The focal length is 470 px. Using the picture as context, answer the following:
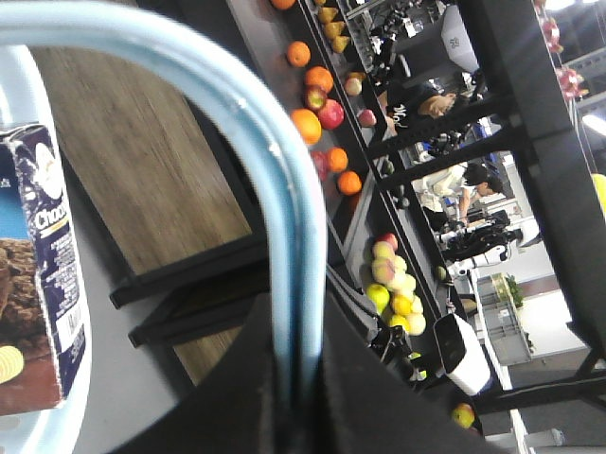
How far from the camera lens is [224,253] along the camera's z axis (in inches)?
48.42

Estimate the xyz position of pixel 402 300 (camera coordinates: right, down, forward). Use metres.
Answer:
(0.356, 0.302, 1.491)

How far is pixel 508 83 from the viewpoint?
137.3 cm

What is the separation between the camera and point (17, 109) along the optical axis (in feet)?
0.686

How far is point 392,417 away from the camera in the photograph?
6.7cm

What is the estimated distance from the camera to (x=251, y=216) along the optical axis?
3.796 feet

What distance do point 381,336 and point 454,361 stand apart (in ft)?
0.222

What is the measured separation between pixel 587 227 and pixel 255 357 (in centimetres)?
158.7

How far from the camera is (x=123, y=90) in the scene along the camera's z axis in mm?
1156

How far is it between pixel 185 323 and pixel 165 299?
0.225 metres

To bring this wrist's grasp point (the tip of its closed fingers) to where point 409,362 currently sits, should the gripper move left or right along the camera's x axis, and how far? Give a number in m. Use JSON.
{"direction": "right", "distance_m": 0.137}

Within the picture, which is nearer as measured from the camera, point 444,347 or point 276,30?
point 444,347

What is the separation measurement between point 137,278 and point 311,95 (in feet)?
2.621

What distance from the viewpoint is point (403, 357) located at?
40.6cm

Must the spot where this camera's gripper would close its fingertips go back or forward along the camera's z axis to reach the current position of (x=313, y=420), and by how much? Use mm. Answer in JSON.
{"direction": "back", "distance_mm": 20}

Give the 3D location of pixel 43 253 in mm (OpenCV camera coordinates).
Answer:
(-121, 23, 228)

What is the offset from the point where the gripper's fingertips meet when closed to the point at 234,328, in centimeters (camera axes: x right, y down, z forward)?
(-15.8, 30.9, 116.7)

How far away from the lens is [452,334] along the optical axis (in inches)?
16.37

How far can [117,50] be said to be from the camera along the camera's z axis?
0.079m

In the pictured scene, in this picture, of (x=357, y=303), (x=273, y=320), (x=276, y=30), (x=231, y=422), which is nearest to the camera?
(x=231, y=422)

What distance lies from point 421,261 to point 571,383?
0.778 meters

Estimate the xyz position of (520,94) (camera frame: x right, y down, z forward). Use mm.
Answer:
(660, -323, 1354)

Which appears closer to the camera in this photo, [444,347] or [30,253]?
[30,253]

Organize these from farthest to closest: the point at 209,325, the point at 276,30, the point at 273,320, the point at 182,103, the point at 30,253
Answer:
the point at 276,30
the point at 209,325
the point at 182,103
the point at 30,253
the point at 273,320

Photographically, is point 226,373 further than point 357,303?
No

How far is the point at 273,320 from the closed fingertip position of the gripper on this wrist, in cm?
2.5

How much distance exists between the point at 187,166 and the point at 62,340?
97.2 cm
